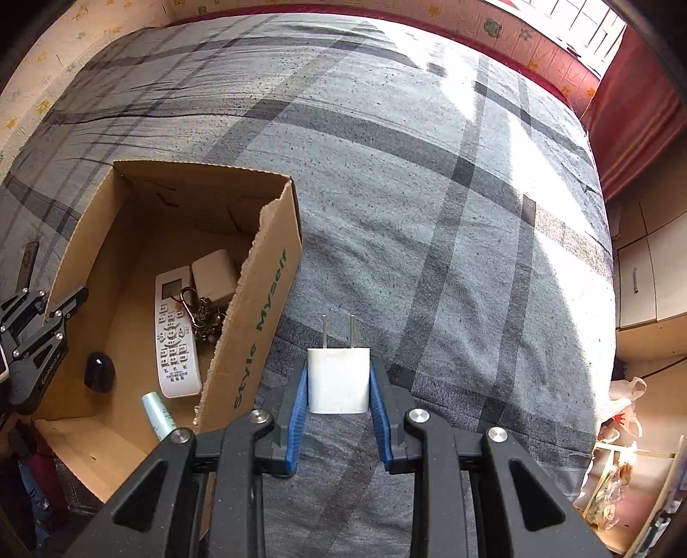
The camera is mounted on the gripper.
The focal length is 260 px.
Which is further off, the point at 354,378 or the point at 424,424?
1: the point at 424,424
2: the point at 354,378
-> 2
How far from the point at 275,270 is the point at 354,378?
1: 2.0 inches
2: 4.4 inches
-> 2
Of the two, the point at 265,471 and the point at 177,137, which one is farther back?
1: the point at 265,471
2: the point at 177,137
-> 2
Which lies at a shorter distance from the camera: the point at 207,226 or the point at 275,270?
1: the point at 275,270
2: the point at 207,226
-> 1
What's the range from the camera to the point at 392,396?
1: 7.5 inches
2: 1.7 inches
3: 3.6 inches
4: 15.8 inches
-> 3
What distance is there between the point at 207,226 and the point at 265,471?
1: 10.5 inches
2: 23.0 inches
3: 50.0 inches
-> 1
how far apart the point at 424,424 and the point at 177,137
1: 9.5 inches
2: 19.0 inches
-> 2
